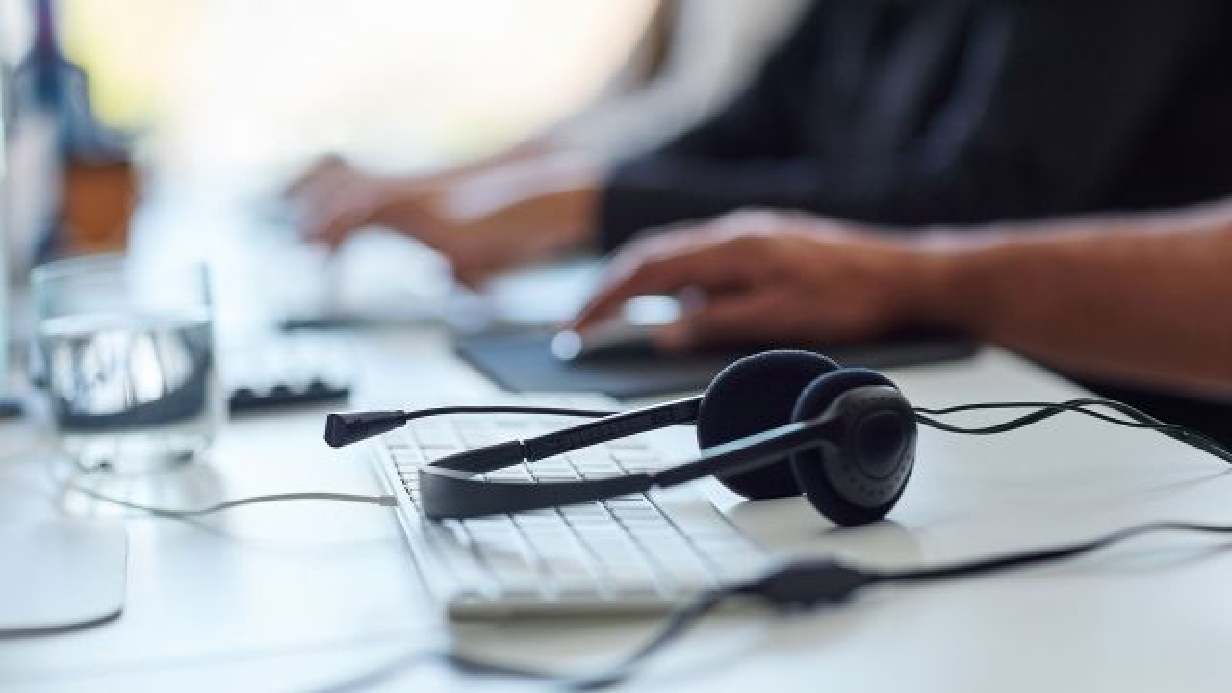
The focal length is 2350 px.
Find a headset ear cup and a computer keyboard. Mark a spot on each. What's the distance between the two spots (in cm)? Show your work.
Headset ear cup: pixel (859, 447), depth ≈ 81.4 cm
Computer keyboard: pixel (563, 536), depth ≈ 80.1 cm
Gap in the image plane ≈ 10.7 cm
Depth gap = 81.4 - 80.1 = 1.3 cm
Distance = sqrt(gap in the image plane^2 + depth gap^2) = sqrt(10.7^2 + 1.3^2) = 10.8 cm
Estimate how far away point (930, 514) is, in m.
0.856
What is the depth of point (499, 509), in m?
0.809
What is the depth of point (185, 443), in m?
0.979
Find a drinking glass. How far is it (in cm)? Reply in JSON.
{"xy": [128, 360], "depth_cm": 98.5}
